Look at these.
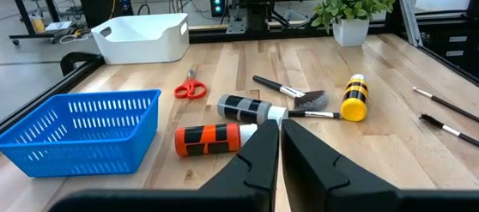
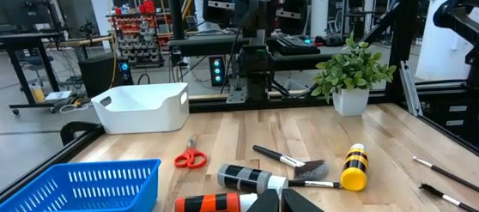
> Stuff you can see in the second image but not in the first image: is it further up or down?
up
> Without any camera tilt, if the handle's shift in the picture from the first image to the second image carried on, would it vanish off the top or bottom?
bottom
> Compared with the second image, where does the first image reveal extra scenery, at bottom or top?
bottom
